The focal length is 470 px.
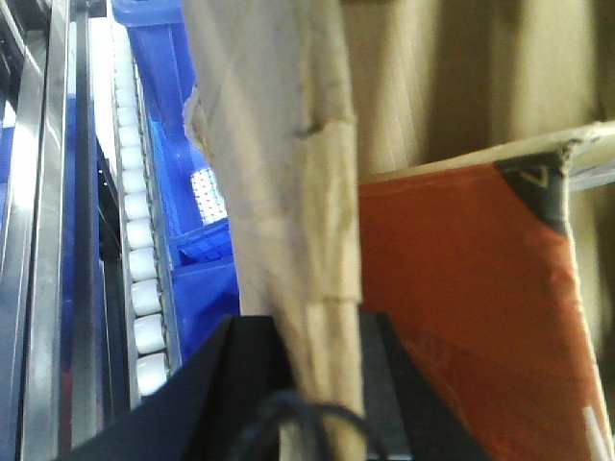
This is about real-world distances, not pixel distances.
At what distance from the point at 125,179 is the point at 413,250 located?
39.9 cm

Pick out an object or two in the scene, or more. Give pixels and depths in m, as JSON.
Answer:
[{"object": "roller track", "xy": [139, 239], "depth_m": 0.459}]

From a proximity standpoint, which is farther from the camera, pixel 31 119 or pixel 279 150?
pixel 31 119

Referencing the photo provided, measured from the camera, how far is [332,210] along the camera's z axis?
0.08 metres

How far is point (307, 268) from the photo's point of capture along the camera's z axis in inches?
3.10

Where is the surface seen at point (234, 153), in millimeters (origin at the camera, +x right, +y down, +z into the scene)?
(-17, -16, 132)

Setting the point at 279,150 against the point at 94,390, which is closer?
the point at 279,150

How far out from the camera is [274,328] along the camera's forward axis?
98 mm

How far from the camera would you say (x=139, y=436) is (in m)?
0.07

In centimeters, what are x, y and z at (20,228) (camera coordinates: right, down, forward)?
(-23.9, 1.6, 41.8)

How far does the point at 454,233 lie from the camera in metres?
0.15

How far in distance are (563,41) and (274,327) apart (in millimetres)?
293

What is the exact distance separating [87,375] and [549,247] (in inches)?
14.58

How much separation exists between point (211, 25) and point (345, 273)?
0.09 meters

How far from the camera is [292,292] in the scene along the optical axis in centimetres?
8.8

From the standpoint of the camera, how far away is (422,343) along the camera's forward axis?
7.54 inches

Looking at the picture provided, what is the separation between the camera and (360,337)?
0.286 feet

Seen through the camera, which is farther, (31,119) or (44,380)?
(31,119)
